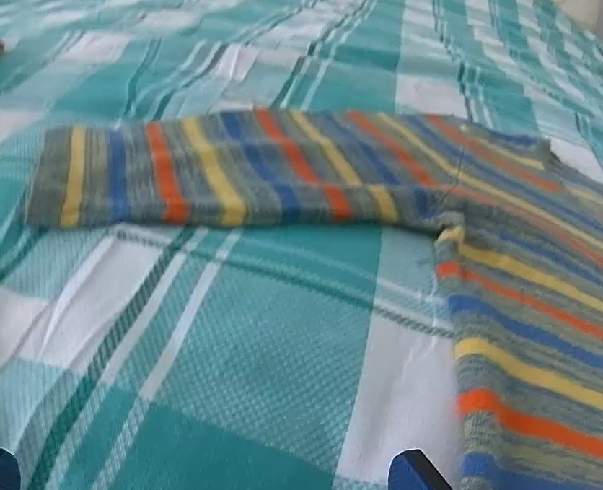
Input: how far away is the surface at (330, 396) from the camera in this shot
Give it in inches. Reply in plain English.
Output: The camera sees the surface at (330, 396) at a depth of 6.3 inches.
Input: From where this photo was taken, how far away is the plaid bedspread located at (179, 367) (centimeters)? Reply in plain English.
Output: The z-distance from the camera to the plaid bedspread located at (179, 367) is 15.6 centimeters.
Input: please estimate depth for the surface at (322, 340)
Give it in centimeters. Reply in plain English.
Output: The surface at (322, 340) lies at roughly 17.9 centimeters from the camera.
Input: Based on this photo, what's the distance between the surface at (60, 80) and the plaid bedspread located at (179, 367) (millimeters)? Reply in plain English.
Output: The surface at (60, 80) and the plaid bedspread located at (179, 367) sit about 316 millimeters from each other.
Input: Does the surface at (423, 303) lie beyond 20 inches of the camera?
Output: Nope
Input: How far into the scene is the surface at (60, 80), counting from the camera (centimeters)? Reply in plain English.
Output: The surface at (60, 80) appears at a camera distance of 33.9 centimeters.
